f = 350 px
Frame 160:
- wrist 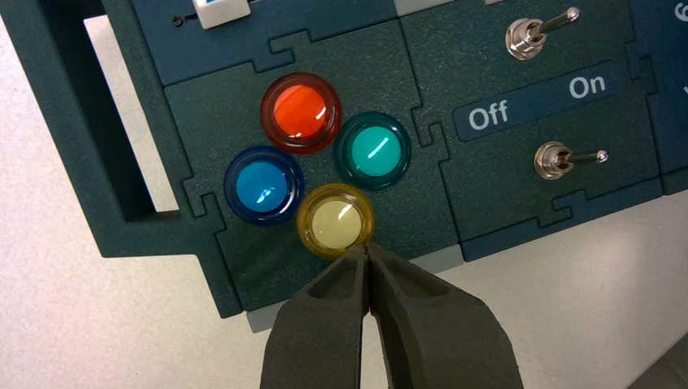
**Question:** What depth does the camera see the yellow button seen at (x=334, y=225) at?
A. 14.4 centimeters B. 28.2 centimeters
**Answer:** A

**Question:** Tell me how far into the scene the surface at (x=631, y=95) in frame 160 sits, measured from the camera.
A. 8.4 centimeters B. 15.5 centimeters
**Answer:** B

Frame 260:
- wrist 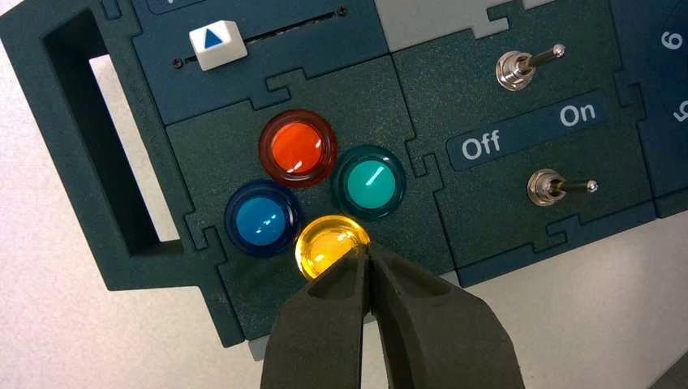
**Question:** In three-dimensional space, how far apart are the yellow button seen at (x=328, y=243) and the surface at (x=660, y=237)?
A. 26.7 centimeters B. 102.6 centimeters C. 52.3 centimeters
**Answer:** A

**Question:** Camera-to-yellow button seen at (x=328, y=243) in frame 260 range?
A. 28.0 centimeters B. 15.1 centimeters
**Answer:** B

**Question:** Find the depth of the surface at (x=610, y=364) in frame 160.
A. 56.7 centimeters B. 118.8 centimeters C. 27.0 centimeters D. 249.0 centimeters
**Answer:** C

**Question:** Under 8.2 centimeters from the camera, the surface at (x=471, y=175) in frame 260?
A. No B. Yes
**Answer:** A

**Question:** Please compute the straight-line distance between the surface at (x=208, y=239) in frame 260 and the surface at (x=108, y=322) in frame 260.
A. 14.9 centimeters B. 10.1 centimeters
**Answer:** A

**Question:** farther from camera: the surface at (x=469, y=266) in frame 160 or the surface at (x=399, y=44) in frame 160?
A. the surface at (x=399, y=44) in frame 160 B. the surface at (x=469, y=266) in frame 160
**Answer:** B

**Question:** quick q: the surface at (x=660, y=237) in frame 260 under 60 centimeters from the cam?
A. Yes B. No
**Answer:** A

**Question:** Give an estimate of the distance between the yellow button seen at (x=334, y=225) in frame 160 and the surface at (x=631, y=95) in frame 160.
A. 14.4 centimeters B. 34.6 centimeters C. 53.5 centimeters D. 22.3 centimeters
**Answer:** A

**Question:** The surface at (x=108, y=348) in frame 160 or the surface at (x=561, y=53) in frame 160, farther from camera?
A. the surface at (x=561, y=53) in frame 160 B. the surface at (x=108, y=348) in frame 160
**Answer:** B

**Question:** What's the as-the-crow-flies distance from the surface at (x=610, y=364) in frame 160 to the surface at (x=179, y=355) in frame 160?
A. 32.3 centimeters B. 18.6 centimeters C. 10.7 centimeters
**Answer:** A

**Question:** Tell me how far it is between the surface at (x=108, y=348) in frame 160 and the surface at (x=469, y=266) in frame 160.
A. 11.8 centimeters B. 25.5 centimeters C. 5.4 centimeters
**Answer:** B

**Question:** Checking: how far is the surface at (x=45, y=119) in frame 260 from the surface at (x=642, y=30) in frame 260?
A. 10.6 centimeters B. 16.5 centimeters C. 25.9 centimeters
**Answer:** C

